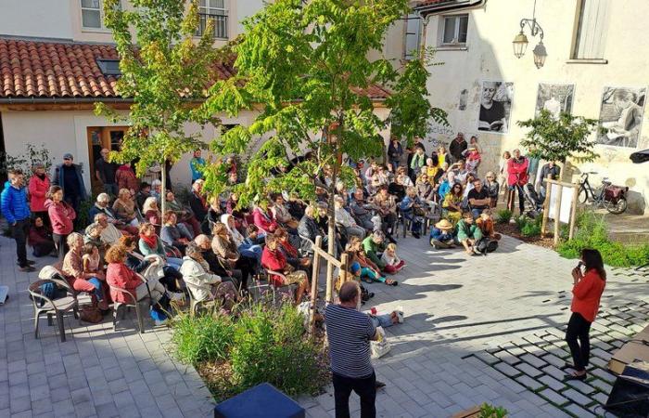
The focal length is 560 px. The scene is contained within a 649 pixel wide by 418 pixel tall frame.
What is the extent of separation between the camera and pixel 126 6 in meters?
16.6

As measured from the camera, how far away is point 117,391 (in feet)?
22.5

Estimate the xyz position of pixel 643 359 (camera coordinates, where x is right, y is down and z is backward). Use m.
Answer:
(4.44, 2.08, -7.72)

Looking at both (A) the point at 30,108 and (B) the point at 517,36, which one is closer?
(A) the point at 30,108

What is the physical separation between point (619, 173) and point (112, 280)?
1531cm

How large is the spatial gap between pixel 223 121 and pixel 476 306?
32.3ft

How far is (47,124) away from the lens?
13.9 m

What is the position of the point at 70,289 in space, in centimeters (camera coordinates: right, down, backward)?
(-367, 116, -805)

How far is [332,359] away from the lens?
18.5 ft

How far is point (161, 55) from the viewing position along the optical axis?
993 cm

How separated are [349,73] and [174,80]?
4.56 m

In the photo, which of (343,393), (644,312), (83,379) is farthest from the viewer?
(644,312)

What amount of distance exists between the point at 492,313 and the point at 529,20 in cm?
1293

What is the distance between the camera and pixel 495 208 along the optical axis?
17.2 metres

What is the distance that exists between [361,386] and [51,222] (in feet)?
25.5

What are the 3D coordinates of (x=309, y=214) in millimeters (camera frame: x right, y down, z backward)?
(-303, 101, -11016)

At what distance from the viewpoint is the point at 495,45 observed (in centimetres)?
2019

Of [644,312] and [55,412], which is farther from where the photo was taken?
[644,312]

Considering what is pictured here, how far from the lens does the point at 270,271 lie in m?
9.28

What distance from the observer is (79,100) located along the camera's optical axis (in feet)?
45.3

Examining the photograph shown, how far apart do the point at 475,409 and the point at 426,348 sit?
242cm

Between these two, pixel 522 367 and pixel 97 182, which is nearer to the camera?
pixel 522 367

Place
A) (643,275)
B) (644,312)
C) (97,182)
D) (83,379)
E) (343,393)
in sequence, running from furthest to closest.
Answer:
(97,182), (643,275), (644,312), (83,379), (343,393)
